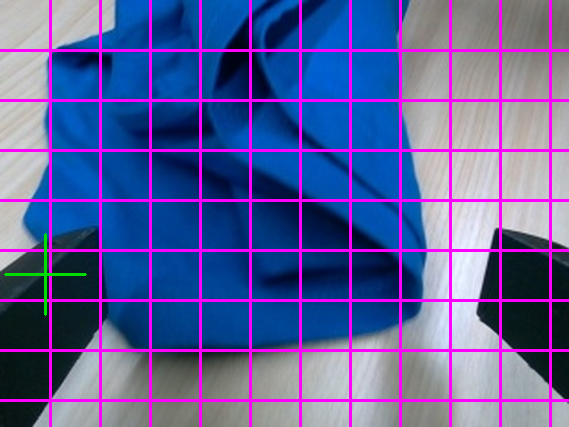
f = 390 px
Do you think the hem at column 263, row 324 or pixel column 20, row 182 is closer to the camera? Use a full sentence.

The hem at column 263, row 324 and pixel column 20, row 182 differ in depth, and the closer of them is the hem at column 263, row 324.

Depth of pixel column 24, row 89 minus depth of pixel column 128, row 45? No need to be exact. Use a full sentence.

The extra depth of pixel column 24, row 89 over pixel column 128, row 45 is 0.03 m.

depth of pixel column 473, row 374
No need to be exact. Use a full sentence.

Relative to the camera, pixel column 473, row 374 sits at a depth of 0.11 m.

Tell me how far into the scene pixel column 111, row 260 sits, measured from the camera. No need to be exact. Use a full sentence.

Pixel column 111, row 260 is at a depth of 0.10 m.

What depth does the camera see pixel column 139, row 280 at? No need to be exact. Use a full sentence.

Pixel column 139, row 280 sits 0.09 m from the camera.

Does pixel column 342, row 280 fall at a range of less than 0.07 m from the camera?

nope

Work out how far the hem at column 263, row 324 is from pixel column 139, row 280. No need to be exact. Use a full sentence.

Measured in 3D, the distance from the hem at column 263, row 324 to pixel column 139, row 280 is 0.04 m.

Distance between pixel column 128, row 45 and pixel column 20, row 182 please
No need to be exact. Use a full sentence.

The 3D distance between pixel column 128, row 45 and pixel column 20, row 182 comes to 0.06 m.

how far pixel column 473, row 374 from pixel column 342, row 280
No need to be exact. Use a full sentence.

As the crow flies, pixel column 473, row 374 to pixel column 342, row 280 is 0.04 m.

